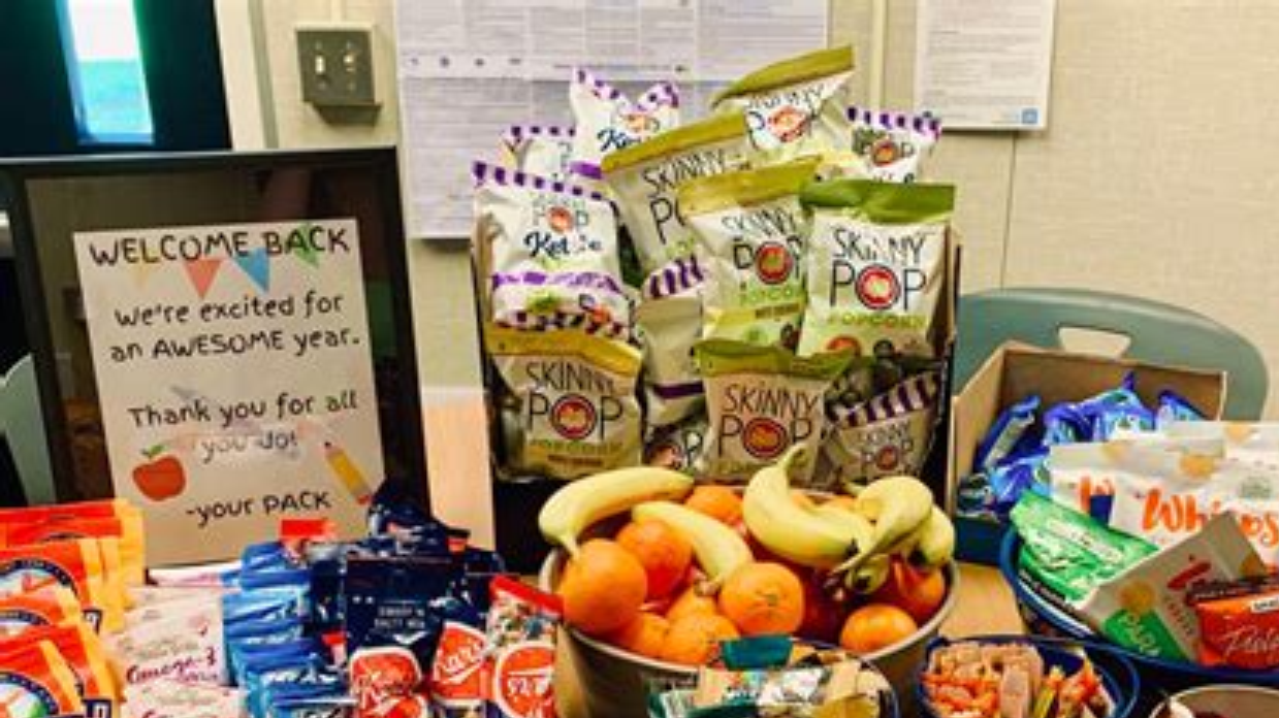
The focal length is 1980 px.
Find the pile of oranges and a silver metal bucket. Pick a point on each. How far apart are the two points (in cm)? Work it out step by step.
Pile of oranges: at (747, 601), depth ≈ 161.2 cm
Silver metal bucket: at (636, 673), depth ≈ 158.2 cm
Offset in the image plane ≈ 10.5 cm
Depth offset = 161.2 - 158.2 = 3.0 cm
Distance = √(offset in the image plane² + depth offset²) = √(10.5² + 3.0²) = 10.9 cm
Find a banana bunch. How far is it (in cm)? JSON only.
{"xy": [850, 527], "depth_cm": 168.2}
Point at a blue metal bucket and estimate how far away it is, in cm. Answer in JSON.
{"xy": [1196, 676], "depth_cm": 156.6}
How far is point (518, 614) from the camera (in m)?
1.55
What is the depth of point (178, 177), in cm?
178.3
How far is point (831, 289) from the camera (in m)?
1.85
